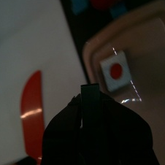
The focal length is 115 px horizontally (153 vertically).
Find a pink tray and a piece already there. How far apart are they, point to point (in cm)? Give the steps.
Pink tray: pixel (155, 43), depth ~ 18.3 cm
Piece already there: pixel (115, 71), depth ~ 18.2 cm
Difference in the image plane ~ 7.4 cm
Depth difference = 18.3 - 18.2 = 0.1 cm
Straight-line distance = sqrt(difference in the image plane**2 + depth difference**2) = sqrt(7.4**2 + 0.1**2) = 7.4 cm
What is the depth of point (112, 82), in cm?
18.3
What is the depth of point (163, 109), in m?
0.191
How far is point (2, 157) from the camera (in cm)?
20.1
